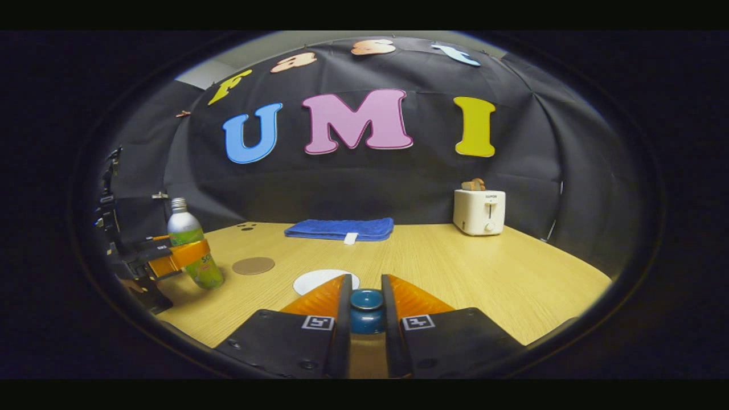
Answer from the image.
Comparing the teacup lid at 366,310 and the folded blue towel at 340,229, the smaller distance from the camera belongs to the teacup lid.
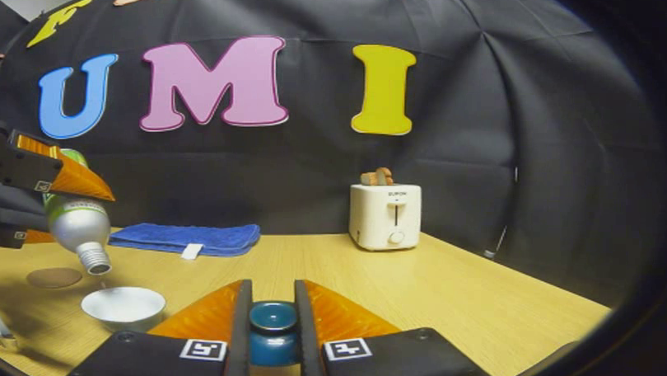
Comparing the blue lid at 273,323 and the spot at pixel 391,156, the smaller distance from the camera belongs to the blue lid at 273,323.
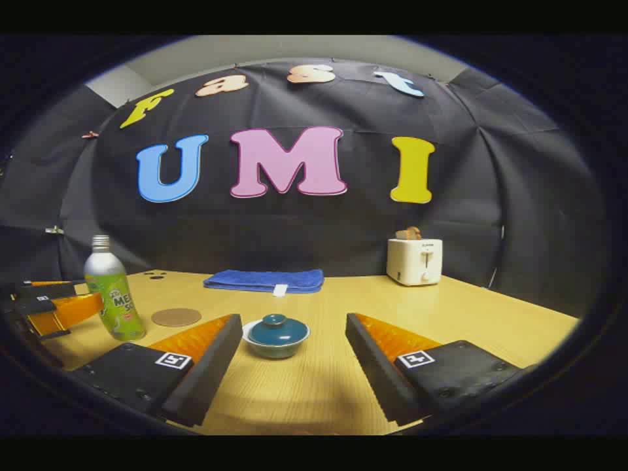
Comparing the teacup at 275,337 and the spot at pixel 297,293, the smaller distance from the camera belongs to the teacup at 275,337.
